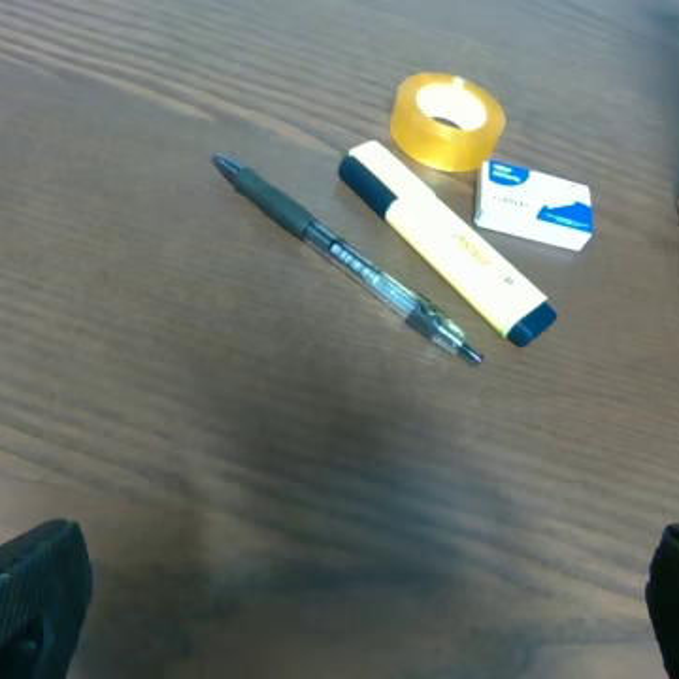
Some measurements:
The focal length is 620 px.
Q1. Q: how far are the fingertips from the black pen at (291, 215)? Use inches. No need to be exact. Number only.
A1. 7

